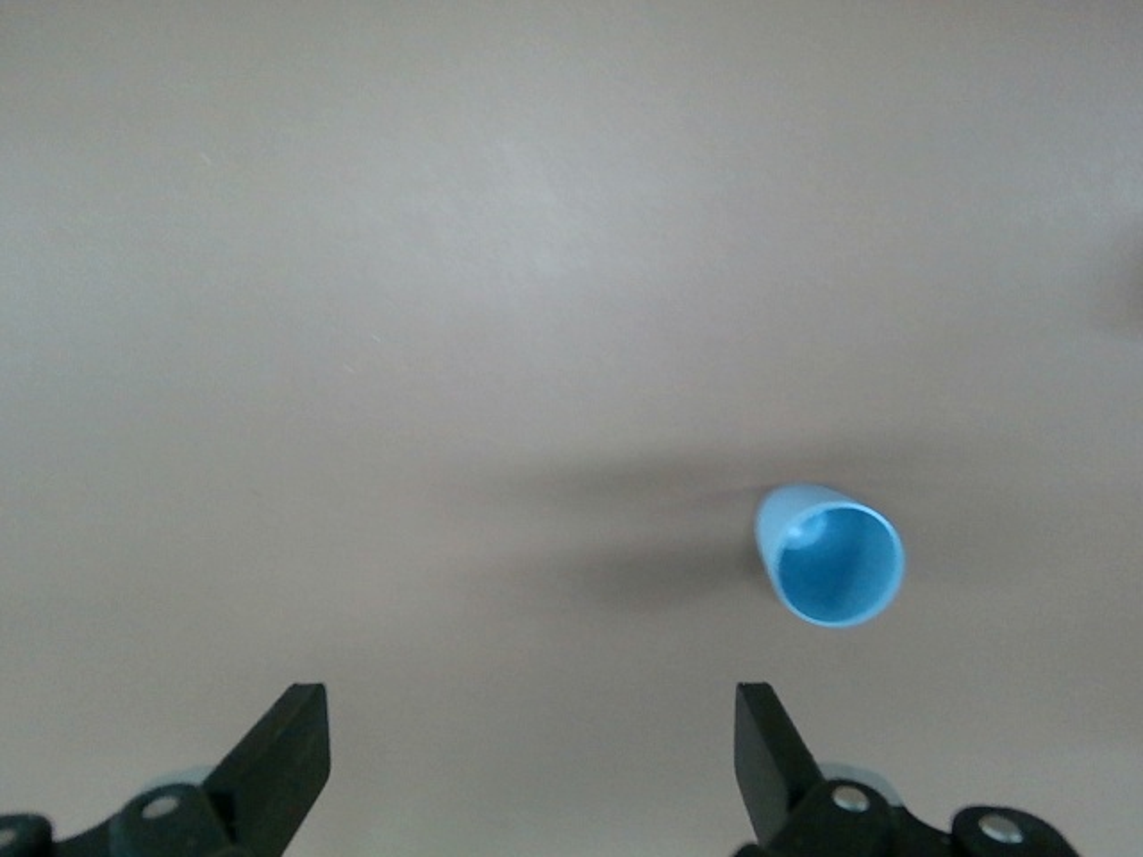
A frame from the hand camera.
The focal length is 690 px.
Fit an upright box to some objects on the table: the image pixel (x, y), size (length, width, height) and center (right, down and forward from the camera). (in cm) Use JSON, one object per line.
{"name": "blue plastic cup", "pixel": [827, 556], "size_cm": [8.3, 8.1, 8.9], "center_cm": [17.2, 8.0, 47.6]}

